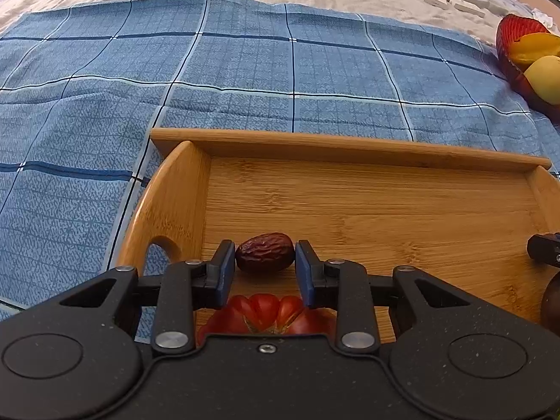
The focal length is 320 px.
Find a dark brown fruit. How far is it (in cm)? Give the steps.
Location: (267, 253)
Opposite edges: (262, 235), (267, 272)
Size in pixels = sqrt((267 - 262)^2 + (272 - 235)^2) = 37 px
Physical size ≈ 1.9 cm
Distance from the camera = focal length * physical size / size in pixels = 320 * 1.9 / 37 = 16.4 cm
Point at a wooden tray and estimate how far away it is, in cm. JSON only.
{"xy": [456, 212], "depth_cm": 20.3}
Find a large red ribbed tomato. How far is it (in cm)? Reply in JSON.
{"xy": [262, 312], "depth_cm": 12.2}
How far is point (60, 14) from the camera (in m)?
0.359
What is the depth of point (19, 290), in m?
0.142
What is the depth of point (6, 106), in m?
0.237
